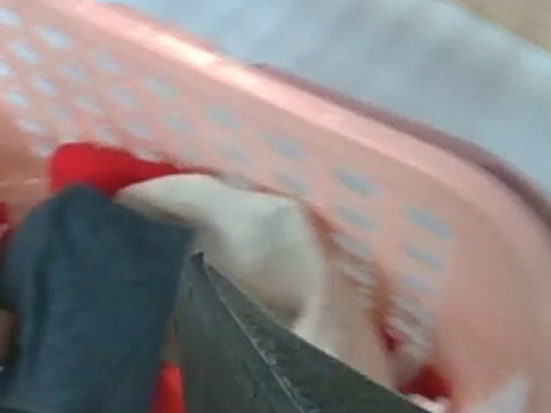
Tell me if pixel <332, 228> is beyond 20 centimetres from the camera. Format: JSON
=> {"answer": true}
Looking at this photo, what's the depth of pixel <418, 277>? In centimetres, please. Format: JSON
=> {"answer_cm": 28.9}
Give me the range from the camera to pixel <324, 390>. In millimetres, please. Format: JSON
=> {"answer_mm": 97}
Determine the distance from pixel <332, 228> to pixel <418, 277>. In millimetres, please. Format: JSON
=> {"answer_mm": 28}
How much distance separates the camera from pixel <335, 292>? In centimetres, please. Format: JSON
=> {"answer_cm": 28.4}
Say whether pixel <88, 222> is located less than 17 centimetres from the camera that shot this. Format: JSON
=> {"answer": false}
